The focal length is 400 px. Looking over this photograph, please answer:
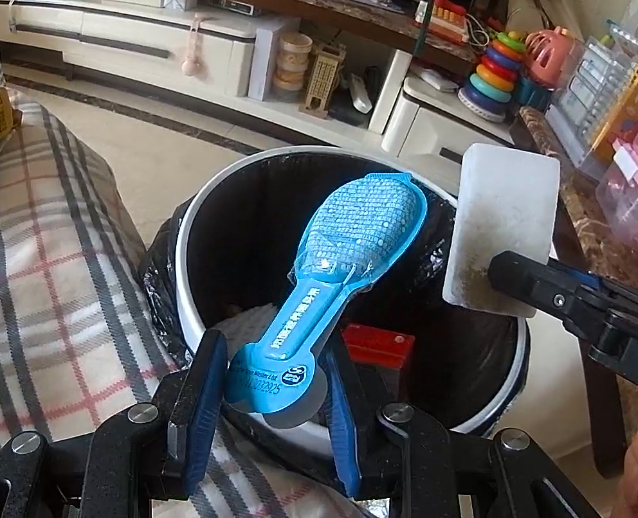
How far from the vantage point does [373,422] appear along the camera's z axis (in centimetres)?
8.1

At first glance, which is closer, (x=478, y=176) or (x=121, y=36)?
(x=478, y=176)

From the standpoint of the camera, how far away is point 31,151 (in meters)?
0.222

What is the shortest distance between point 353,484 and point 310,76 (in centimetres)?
111.2

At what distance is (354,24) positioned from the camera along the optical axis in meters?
0.853

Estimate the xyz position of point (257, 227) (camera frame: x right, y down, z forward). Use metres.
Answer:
(-0.043, -0.022, 0.274)

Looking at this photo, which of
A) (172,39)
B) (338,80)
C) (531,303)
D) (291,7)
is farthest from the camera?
(338,80)

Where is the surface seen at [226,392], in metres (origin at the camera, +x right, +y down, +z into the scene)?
(-0.025, 0.038, 0.106)

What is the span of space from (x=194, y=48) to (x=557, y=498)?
1.147m

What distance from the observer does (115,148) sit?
3.165 ft

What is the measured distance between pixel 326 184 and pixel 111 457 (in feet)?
0.786

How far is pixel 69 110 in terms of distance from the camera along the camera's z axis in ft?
3.304

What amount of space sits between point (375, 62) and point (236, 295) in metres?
1.190

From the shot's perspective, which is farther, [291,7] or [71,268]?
[291,7]

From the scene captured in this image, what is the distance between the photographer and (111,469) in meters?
0.058

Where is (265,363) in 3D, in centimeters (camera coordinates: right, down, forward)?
(-1.4, 2.9, 10.7)

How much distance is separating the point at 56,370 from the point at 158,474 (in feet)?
0.397

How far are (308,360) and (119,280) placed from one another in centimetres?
12.5

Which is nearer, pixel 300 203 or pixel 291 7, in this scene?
pixel 300 203

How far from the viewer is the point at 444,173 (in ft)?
3.404

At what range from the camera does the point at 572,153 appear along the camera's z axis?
1.860ft

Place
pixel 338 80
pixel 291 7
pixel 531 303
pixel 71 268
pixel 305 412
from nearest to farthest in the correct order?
pixel 305 412, pixel 531 303, pixel 71 268, pixel 291 7, pixel 338 80

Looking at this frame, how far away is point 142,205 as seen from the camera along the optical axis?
0.879 meters
